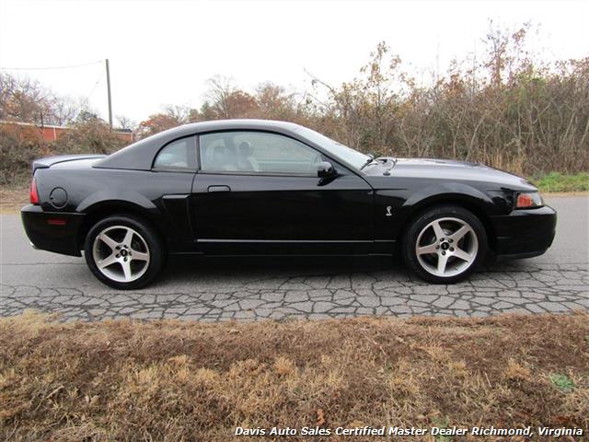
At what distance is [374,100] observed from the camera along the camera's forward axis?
39.4 feet

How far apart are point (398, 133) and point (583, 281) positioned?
8.80 m

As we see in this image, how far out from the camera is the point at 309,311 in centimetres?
326

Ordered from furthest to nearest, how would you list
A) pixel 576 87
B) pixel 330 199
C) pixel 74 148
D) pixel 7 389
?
pixel 74 148 → pixel 576 87 → pixel 330 199 → pixel 7 389

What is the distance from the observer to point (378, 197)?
3.59m

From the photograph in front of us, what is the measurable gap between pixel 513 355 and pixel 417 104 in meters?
10.4

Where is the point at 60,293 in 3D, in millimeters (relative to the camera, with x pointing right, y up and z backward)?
(-2168, -669, -3891)

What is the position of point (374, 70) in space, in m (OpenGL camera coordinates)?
(2.21, 4.17, -11.66)

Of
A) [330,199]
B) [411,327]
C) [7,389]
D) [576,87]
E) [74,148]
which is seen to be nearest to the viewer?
[7,389]

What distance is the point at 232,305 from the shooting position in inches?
136

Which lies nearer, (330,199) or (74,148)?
(330,199)

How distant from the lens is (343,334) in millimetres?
2732

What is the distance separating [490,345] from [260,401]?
1405mm

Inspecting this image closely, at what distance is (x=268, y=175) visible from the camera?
12.1ft

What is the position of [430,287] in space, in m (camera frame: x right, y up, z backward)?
(1.18, -0.58, -3.66)

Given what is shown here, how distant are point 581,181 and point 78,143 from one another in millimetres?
15290

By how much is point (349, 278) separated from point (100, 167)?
253 centimetres

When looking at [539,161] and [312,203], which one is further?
[539,161]

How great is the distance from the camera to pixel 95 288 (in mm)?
3980

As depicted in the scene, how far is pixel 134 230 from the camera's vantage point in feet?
12.4

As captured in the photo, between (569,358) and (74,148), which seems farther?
(74,148)

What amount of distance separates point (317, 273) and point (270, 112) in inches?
430

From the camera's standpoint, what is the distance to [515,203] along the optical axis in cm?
361
